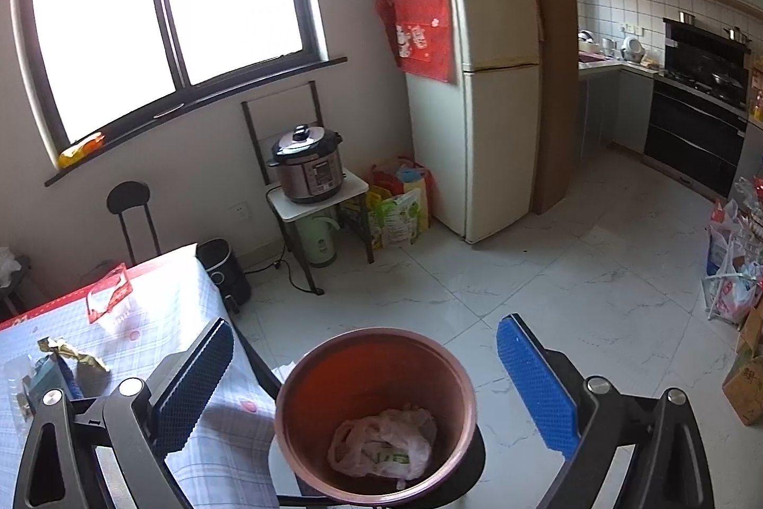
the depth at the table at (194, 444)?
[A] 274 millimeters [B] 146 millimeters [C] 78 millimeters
A
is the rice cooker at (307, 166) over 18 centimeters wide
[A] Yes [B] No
A
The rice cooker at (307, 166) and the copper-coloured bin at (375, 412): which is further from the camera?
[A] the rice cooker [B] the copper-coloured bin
A
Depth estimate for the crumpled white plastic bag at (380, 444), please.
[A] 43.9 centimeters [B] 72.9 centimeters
A
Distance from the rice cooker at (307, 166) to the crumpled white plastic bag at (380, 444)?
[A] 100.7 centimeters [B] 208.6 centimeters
A
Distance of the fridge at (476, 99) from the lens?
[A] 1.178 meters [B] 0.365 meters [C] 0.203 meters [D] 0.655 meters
A
